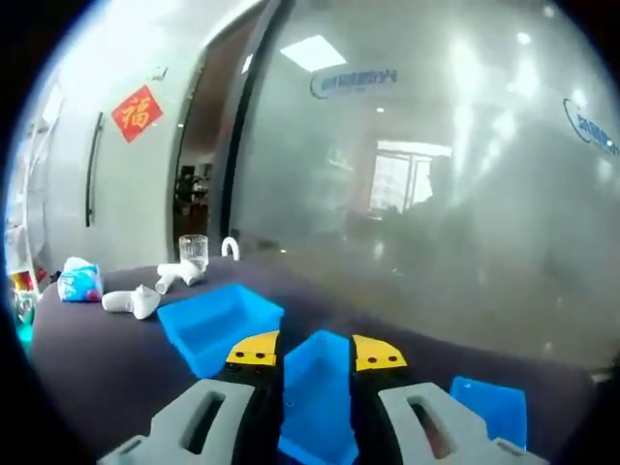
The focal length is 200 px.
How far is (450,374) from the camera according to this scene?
0.732 ft

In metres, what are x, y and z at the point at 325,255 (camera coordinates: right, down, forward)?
(0.011, 0.037, 0.476)

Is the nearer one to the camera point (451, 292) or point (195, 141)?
point (451, 292)

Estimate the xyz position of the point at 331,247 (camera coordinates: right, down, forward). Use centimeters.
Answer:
(2.4, 1.9, 46.5)

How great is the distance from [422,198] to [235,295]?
377mm

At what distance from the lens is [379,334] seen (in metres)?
0.338

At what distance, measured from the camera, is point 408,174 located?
34.7 centimetres

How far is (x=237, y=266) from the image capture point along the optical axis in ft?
1.800

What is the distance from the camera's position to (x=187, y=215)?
1.310 meters

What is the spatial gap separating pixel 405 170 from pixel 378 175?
0.057m

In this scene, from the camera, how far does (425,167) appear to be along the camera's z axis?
1.069ft

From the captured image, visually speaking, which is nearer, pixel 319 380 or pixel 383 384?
pixel 383 384

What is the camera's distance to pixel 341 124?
410 millimetres

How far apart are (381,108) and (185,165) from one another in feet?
4.670

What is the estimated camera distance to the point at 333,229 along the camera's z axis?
1.493 ft

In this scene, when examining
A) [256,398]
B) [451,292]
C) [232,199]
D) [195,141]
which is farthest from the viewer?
[195,141]

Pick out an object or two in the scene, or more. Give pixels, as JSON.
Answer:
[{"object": "glass cup", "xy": [193, 252]}, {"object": "frosted glass wall", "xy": [436, 193]}]

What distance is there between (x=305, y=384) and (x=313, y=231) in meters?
0.344
